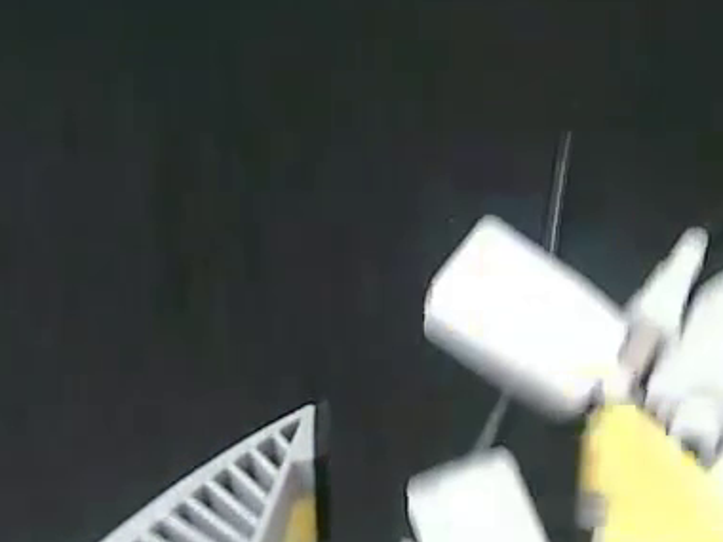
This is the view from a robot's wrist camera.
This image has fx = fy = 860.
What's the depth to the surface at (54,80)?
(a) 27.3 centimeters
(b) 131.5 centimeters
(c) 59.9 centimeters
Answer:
a
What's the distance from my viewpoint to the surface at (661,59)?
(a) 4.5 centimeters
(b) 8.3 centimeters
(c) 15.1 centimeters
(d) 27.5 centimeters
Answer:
d
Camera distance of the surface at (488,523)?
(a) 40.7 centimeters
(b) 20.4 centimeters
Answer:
b
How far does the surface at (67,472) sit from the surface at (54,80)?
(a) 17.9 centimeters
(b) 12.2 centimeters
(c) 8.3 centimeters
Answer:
b
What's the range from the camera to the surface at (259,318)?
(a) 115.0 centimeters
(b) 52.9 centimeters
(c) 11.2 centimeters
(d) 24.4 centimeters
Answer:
d
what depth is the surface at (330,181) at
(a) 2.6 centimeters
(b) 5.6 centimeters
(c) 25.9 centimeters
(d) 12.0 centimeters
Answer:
c
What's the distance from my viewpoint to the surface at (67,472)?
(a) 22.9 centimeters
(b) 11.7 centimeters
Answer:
a
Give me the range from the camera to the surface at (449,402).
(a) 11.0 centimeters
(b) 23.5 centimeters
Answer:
b
